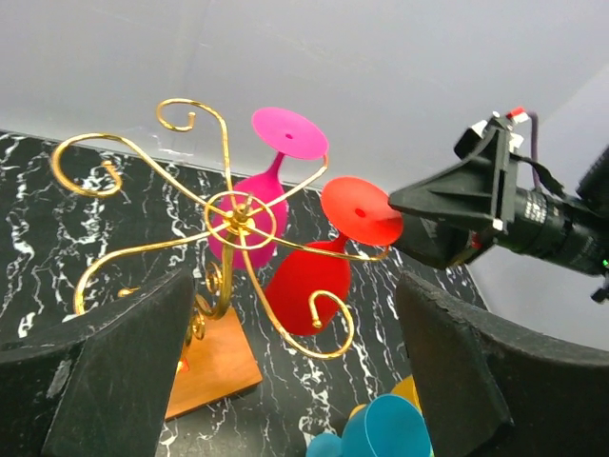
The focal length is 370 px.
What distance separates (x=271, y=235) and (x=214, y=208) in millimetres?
47

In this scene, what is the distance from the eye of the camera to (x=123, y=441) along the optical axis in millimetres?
92

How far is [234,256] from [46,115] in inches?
19.28

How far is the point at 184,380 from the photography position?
48.1cm

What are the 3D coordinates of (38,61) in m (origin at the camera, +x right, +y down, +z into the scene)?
(-0.406, -0.265, 0.576)

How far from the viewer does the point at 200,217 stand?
2.247 feet

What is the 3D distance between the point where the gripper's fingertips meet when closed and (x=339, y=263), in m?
0.205

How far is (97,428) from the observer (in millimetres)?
80

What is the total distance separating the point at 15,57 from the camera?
1.854 feet

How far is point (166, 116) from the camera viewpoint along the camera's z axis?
2.282ft

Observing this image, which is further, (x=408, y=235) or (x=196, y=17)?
(x=196, y=17)

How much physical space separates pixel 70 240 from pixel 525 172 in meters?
0.890

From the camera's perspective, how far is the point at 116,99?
0.650 meters

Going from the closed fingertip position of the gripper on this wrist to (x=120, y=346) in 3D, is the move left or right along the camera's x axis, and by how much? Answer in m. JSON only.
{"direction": "left", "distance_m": 0.041}

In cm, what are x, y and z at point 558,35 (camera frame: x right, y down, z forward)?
(50.5, -37.8, 71.3)

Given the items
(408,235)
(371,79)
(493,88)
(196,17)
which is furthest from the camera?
(493,88)

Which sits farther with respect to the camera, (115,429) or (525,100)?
(525,100)

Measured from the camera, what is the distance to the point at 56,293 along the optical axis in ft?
1.641

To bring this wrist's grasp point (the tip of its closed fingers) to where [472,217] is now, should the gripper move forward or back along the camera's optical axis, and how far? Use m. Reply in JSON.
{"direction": "forward", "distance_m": 0.143}

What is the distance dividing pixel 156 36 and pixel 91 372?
63.8 cm

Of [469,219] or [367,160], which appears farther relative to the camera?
[367,160]

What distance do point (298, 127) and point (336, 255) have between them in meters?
0.131

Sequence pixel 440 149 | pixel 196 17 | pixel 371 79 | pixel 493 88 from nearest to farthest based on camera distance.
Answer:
pixel 196 17 < pixel 371 79 < pixel 493 88 < pixel 440 149

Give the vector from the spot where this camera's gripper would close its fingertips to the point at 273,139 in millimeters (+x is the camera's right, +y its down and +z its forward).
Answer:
(-19, -100, 181)

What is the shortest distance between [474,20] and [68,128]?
760mm

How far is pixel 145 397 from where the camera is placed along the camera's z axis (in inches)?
4.13

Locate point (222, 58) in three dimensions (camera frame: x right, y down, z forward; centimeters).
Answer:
(-12.9, -29.5, 63.5)
